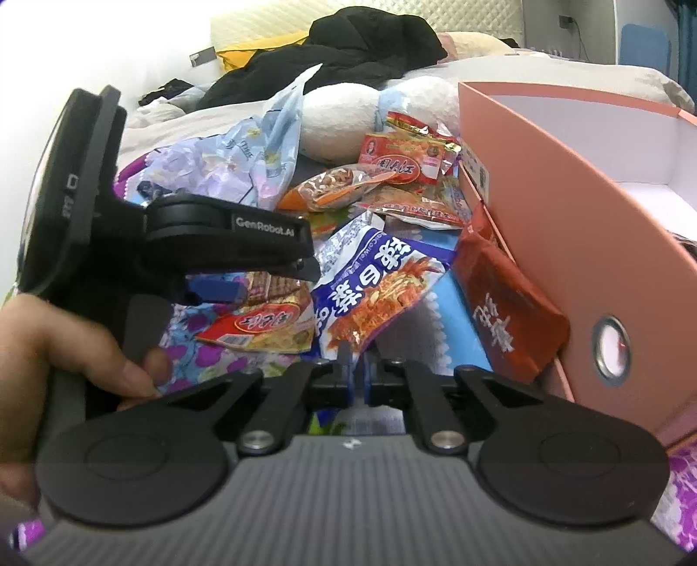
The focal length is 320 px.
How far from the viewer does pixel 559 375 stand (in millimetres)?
123

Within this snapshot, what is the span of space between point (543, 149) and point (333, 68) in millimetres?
632

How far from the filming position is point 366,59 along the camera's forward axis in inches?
26.48

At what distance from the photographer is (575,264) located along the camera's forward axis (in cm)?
11.3

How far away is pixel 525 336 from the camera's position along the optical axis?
14.7cm

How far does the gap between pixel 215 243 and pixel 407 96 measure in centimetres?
30.6

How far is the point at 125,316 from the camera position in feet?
0.392

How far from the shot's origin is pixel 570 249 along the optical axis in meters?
0.116

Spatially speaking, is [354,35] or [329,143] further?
[354,35]

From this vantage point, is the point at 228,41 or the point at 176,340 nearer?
the point at 176,340

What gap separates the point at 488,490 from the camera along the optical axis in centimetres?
4.1

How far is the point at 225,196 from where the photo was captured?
1.055ft

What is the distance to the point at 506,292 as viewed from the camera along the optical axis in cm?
16.4

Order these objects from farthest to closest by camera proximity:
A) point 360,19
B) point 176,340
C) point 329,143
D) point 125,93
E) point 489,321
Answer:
point 125,93 > point 360,19 > point 329,143 > point 176,340 > point 489,321

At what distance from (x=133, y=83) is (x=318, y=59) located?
1.520m

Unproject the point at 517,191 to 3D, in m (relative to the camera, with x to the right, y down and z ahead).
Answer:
(0.097, -0.046, 0.170)

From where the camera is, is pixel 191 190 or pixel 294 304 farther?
pixel 191 190

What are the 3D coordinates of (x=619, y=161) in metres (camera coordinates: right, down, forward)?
(0.322, -0.131, 0.277)

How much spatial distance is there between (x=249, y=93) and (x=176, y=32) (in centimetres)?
158.2

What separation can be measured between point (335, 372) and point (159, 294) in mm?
99

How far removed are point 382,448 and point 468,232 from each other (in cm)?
18.1

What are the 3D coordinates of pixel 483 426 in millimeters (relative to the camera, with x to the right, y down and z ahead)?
(30, 37, 65)

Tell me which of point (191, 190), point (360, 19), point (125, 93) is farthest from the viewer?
point (125, 93)
